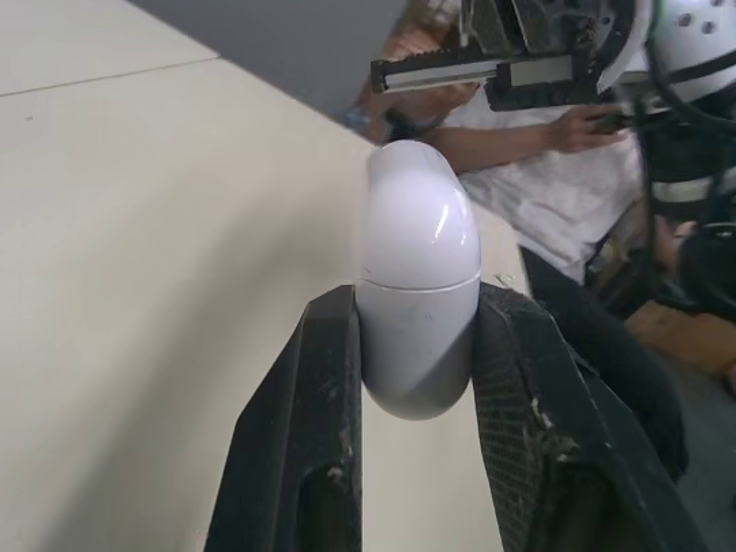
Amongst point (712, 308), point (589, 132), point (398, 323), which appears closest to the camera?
point (398, 323)

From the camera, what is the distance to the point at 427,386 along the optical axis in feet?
0.277

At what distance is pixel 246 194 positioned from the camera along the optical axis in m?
0.366

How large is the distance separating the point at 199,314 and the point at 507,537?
207mm

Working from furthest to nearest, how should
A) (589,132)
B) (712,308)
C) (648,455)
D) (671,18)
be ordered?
(589,132) > (712,308) > (671,18) > (648,455)

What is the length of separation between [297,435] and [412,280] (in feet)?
0.091

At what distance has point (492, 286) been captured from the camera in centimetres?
9.0

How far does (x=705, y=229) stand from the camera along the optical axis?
275 mm

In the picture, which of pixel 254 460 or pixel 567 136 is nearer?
pixel 254 460

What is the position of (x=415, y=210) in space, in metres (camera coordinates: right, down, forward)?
(0.007, -0.010, 0.080)

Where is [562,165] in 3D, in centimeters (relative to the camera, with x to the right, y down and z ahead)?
(35.4, -20.2, 96.7)

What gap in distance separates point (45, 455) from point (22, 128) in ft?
0.684

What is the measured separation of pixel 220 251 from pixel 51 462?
151 mm

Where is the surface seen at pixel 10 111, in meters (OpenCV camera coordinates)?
(-0.206, -0.095, 0.303)

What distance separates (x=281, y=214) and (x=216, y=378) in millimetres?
165

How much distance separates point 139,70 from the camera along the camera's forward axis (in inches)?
17.47

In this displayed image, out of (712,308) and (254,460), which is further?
(712,308)

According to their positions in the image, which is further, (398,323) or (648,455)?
(398,323)

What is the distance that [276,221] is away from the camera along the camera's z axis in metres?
0.358

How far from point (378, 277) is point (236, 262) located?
0.763ft

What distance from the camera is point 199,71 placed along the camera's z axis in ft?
1.691

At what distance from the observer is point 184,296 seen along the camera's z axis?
10.13 inches

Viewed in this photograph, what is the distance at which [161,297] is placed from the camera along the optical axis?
248mm
